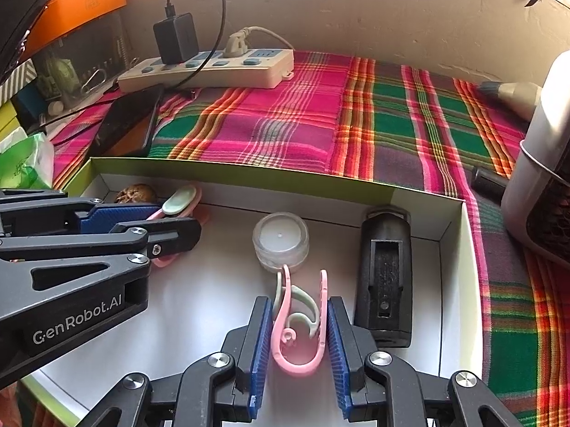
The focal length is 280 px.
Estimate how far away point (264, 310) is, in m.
0.11
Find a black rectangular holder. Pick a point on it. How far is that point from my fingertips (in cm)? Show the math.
Where the fingertips would meet: pixel (298, 312), depth: about 12.9 cm
Black rectangular holder: pixel (385, 280), depth: about 11.4 cm
Ahead = object depth - fingertip depth = 11.4 - 12.9 = -1.5 cm
Right of the fingertips: about 3.7 cm
Down from the fingertips: about -1.7 cm
Total distance = sqrt(ahead^2 + right^2 + down^2) = sqrt((-1.5)^2 + 3.7^2 + (-1.7)^2) = 4.3 cm
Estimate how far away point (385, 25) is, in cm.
31.2
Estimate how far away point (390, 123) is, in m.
0.23
